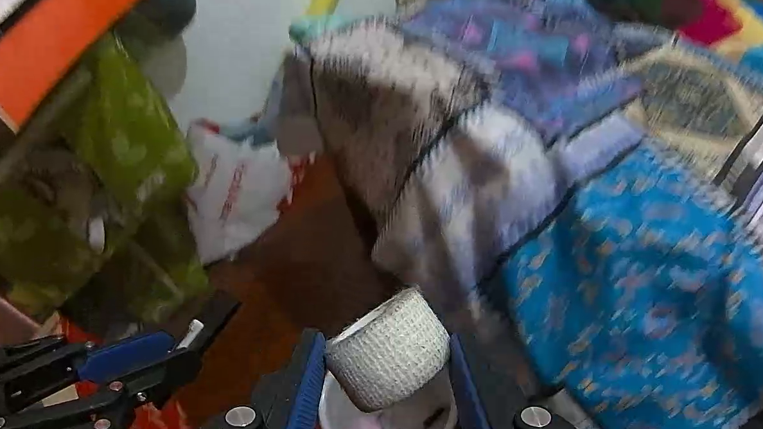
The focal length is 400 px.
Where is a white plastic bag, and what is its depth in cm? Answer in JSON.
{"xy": [245, 180], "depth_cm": 82.8}
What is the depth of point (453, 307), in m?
0.369
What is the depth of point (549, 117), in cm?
32.2
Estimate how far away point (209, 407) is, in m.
0.711
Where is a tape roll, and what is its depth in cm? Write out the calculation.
Pixel: (395, 348)
Edges: (341, 386), (439, 320)
Size in the image = √((439 − 341)² + (386 − 320)²) = 118 px
True size ≈ 3.5 cm
Depth = focal length × true size / size in the image = 400 × 3.5 / 118 = 11.9 cm
